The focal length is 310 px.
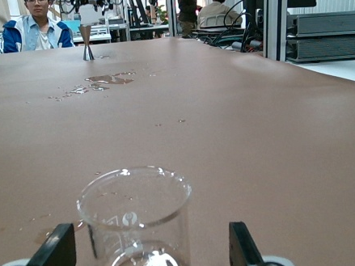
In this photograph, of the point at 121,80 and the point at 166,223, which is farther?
the point at 121,80

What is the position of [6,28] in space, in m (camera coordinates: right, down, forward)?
(-1.221, -0.746, 2.171)

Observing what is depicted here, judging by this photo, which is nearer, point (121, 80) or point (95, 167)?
point (95, 167)

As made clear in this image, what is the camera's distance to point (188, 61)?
90.5cm

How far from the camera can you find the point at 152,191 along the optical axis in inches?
5.95

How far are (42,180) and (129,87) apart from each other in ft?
1.186

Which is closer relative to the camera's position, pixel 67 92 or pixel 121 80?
pixel 67 92

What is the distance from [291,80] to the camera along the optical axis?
577mm

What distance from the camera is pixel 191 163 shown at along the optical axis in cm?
29.6

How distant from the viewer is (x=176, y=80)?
654mm

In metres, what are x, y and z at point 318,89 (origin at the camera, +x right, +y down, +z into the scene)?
(0.229, -0.070, 0.508)

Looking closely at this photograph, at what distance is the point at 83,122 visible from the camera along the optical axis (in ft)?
1.408

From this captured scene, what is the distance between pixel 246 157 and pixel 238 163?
15 mm

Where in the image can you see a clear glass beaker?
(137, 233)

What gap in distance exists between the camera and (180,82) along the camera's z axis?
634 millimetres

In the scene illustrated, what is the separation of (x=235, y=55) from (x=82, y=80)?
46.8cm

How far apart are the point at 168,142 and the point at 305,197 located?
157 millimetres

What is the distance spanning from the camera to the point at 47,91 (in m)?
0.635
